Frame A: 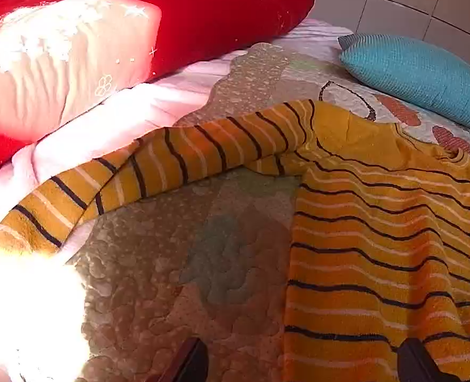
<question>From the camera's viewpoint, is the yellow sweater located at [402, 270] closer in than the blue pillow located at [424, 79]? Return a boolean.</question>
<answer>true</answer>
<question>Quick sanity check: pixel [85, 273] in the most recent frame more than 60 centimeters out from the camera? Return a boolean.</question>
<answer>false</answer>
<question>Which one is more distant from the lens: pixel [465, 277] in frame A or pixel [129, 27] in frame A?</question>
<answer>pixel [129, 27] in frame A</answer>
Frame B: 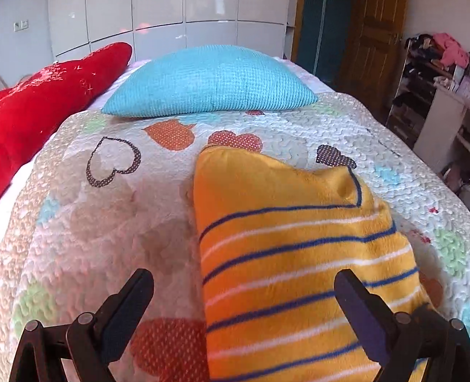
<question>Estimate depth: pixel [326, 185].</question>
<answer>22.9 centimeters</answer>
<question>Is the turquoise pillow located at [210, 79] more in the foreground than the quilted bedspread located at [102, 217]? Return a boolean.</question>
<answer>false</answer>
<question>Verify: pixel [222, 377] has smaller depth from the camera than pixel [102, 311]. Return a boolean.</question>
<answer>false</answer>
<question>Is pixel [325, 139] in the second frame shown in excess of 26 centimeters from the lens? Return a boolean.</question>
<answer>true</answer>
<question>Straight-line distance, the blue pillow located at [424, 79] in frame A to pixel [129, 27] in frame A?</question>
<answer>53.6 centimeters</answer>
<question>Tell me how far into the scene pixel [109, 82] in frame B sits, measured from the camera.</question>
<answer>70.2 centimeters</answer>
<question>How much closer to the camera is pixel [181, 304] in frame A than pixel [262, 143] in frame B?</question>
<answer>14.4 centimeters</answer>
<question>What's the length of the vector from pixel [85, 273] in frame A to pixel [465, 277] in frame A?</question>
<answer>33.1 centimeters</answer>
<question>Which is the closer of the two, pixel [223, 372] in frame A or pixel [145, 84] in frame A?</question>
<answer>pixel [223, 372] in frame A</answer>
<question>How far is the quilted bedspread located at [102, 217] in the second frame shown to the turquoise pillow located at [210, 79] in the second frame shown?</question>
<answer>30.2 centimeters</answer>
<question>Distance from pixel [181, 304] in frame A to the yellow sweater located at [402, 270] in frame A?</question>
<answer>18.2 centimeters</answer>
